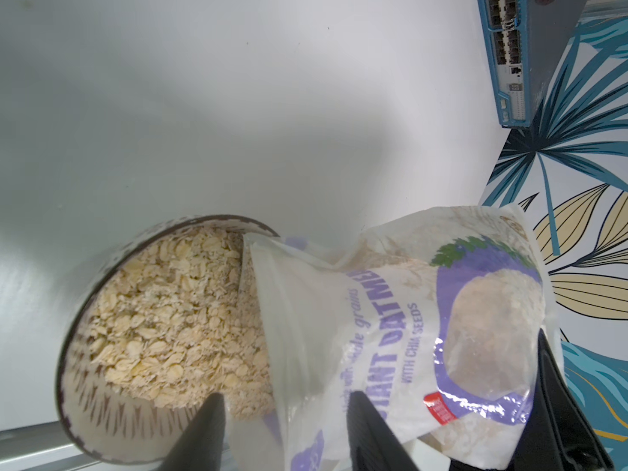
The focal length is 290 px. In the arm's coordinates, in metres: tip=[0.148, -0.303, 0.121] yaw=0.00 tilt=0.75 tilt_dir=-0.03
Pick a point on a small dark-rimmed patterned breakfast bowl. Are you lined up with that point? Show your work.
Small dark-rimmed patterned breakfast bowl: pixel (124, 431)
Going straight down, the gripper lands at: (190, 302)
Gap right in the picture: about -0.042 m
Gap up in the picture: about -0.046 m
Picture right, in the arm's axes = (cos(yaw), sin(yaw)) = (cos(0.00), sin(0.00)) = (1.000, 0.000)
Picture up, in the arm's axes = (-sin(yaw), cos(yaw)) = (0.000, 1.000)
Move = gap right * picture right + gap up * picture up = -0.042 * (1.000, 0.000) + (-0.046) * (0.000, 1.000) = (-0.042, -0.046) m
Goal = tip + move = (0.148, -0.303) + (-0.042, -0.046) = (0.106, -0.349) m
Distance to move = sqrt((-0.042)^2 + (-0.046)^2) = 0.062 m
Lined up (within 0.02 m)? 0.062 >= 0.02, so no
